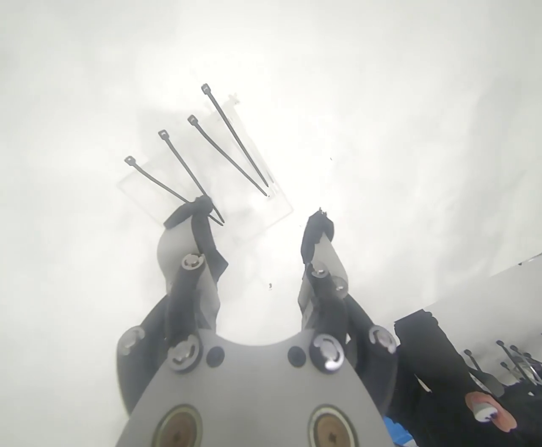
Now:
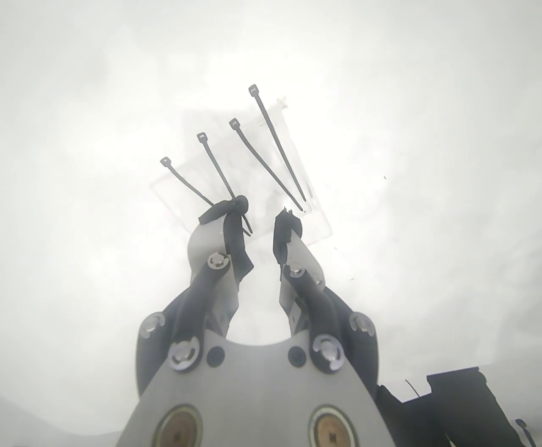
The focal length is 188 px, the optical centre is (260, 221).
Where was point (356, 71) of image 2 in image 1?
[293, 68]
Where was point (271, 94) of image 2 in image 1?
[222, 91]
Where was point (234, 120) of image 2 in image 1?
[192, 116]
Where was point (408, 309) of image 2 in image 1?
[366, 269]
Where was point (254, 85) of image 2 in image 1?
[205, 84]
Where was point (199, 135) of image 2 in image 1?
[160, 133]
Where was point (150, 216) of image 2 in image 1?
[120, 217]
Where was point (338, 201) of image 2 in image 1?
[296, 183]
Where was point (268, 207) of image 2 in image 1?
[236, 196]
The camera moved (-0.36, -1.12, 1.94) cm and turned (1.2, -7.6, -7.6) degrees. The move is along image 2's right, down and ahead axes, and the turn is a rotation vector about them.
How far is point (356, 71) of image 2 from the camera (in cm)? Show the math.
Match in image 1: (293, 68)
Lens distortion: small
Without the rotation = (293, 68) rotated by (-1.2, 7.6, 7.6) degrees = (339, 76)
Disparity in x = 339 - 356 = -17 px
Pixels from centre = 339 - 260 = 79 px
Depth = (focal length * move right - pixels from centre * move ahead) / disparity = (188 * (-0.36) - 79 * 1.94) / (-17) = (-67.68 - 153.26) / (-17) = -220.94 / (-17) = 13.0 cm
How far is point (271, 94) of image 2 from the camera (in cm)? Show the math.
Match in image 1: (222, 91)
Lens distortion: small
Without the rotation = (222, 91) rotated by (-1.2, 7.6, 7.6) degrees = (264, 96)
Disparity in x = 264 - 271 = -7 px, too small to triangulate
Depth: about 14.0 cm
